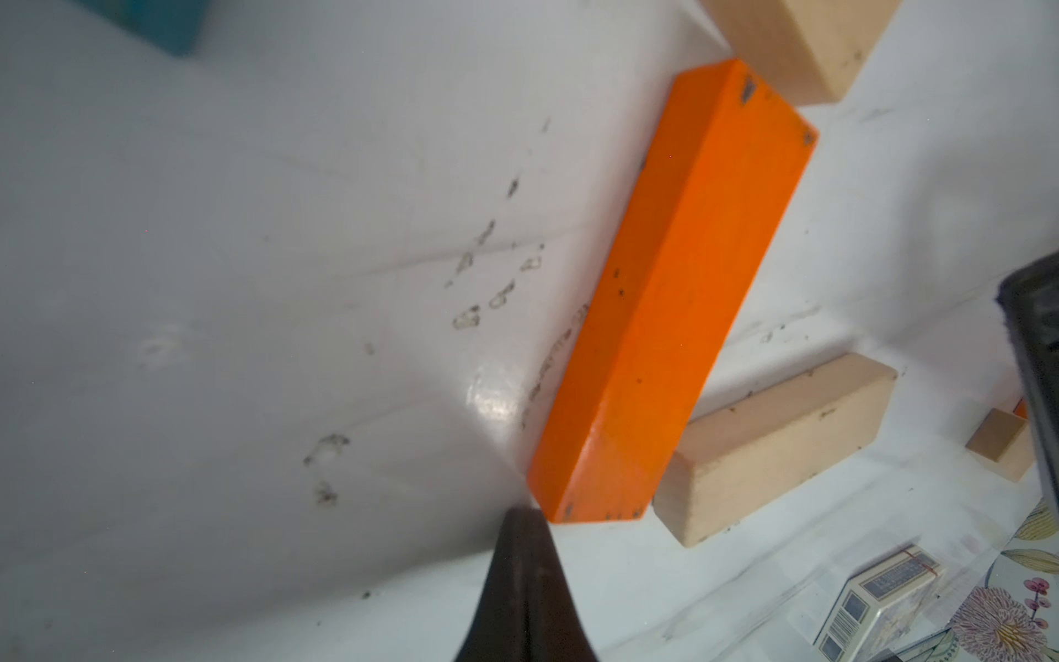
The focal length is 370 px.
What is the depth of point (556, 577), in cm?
7.1
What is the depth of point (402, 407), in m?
0.072
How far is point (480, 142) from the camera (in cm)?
6.0
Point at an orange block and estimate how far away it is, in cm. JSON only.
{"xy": [733, 143], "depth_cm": 6.5}
